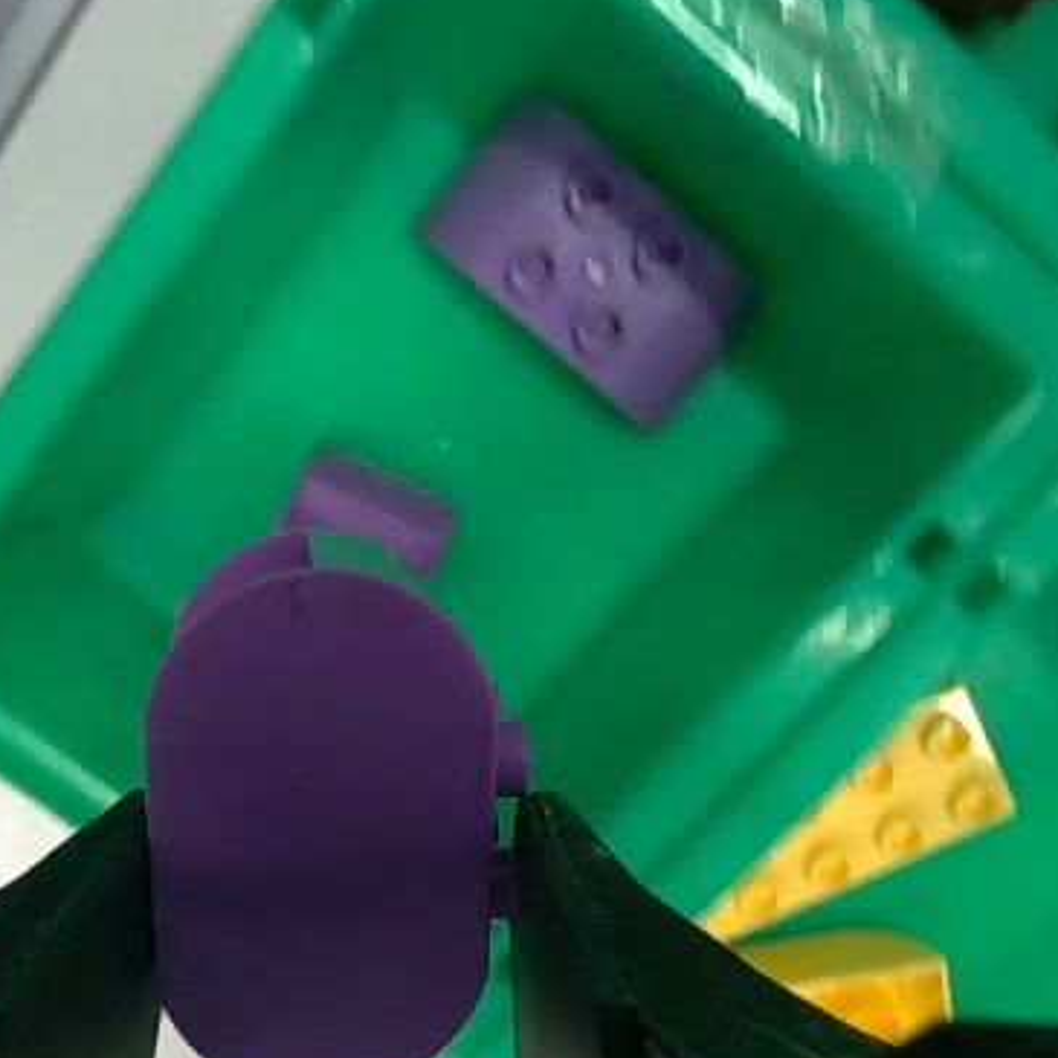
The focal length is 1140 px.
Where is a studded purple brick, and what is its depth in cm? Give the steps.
Pixel: (592, 256)
Endpoints: (472, 156), (711, 364)
Apparent span = √((711 − 472)² + (364 − 156)²) = 317 px
Actual span ≈ 5.7 cm
Depth = focal length × actual span / apparent span = 1140 × 5.7 / 317 = 20.5 cm
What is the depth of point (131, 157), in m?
0.225
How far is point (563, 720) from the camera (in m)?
0.232
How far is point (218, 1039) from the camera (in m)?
0.130
